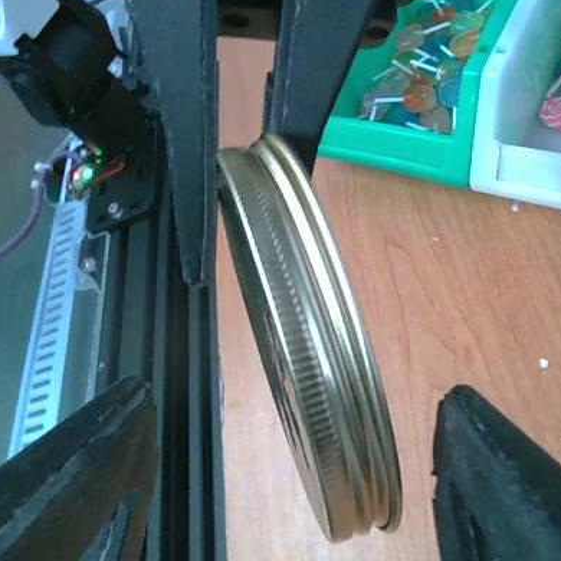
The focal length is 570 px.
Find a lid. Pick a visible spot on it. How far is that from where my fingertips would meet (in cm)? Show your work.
Where the fingertips would meet: at (301, 414), depth ≈ 9.5 cm
Lid: at (302, 309), depth ≈ 8.7 cm
Ahead = object depth - fingertip depth = 8.7 - 9.5 = -0.8 cm
Right of the fingertips ≈ 0.0 cm
Down from the fingertips ≈ -1.9 cm
Distance = sqrt(ahead^2 + right^2 + down^2) = sqrt((-0.8)^2 + 0.0^2 + (-1.9)^2) = 2.1 cm
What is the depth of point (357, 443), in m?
0.085
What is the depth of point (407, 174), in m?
0.351
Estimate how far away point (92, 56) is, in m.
0.435
